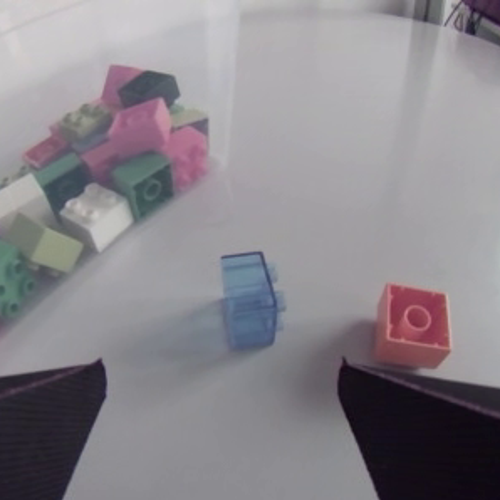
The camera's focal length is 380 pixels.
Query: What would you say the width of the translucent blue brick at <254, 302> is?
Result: It measures about 2.3 centimetres.
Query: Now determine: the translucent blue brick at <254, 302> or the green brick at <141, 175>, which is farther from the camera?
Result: The green brick is further.
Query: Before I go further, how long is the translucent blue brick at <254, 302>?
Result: 4.1 centimetres.
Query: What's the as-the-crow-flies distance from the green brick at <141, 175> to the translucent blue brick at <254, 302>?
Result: It comes to 10.4 centimetres.
